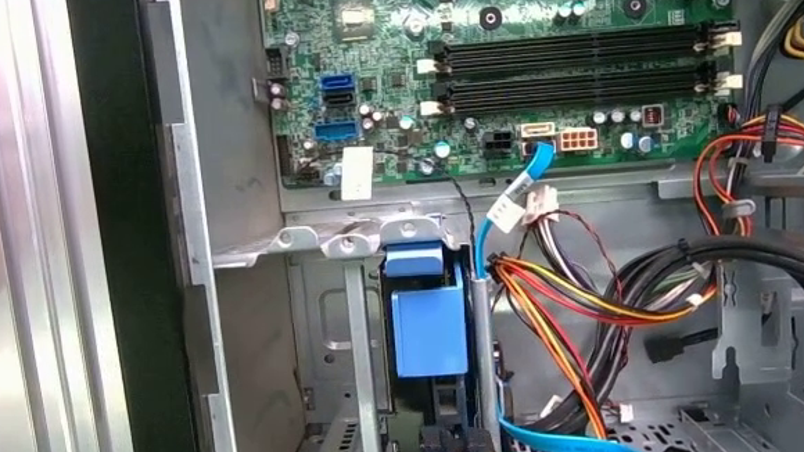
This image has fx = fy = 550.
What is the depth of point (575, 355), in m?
0.25
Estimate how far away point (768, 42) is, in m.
0.28
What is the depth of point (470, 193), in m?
0.31
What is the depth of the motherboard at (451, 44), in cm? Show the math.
Actual span ≈ 24.1 cm
Endpoints: (265, 44), (736, 44)
Apparent span = 736 − 265 = 471 px
Depth = focal length × actual span ÷ apparent span = 550 × 24.1 ÷ 471 = 28.1 cm
